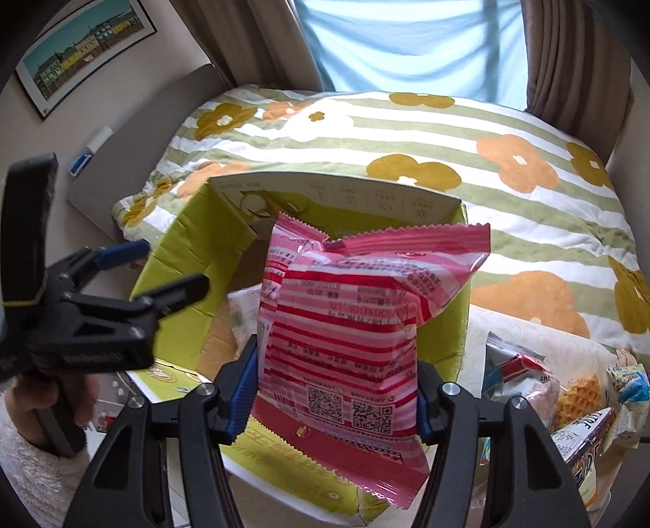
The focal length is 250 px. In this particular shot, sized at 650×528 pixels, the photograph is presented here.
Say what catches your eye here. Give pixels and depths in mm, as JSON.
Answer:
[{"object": "pink striped snack bag", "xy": [345, 325], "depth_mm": 77}]

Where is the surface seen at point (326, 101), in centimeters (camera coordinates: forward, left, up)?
(86.9, -0.5, 75.3)

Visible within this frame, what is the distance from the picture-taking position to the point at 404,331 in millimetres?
73

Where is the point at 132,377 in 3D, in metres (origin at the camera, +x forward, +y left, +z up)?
(0.175, 0.189, -0.097)

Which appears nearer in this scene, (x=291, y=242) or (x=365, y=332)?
(x=365, y=332)

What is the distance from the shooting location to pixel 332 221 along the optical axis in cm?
27.8

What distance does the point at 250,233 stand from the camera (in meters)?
0.37

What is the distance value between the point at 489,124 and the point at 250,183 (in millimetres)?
857

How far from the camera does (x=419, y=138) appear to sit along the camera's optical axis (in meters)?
0.66

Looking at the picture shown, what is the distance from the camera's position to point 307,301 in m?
0.09

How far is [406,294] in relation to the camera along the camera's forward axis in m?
0.07

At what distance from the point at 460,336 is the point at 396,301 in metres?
0.09

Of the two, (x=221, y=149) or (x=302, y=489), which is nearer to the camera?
(x=302, y=489)

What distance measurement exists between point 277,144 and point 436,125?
58.0 cm

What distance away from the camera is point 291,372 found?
88 mm

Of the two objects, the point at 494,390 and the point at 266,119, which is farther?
the point at 266,119

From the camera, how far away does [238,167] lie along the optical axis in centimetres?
79.5

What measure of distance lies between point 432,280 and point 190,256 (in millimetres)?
310
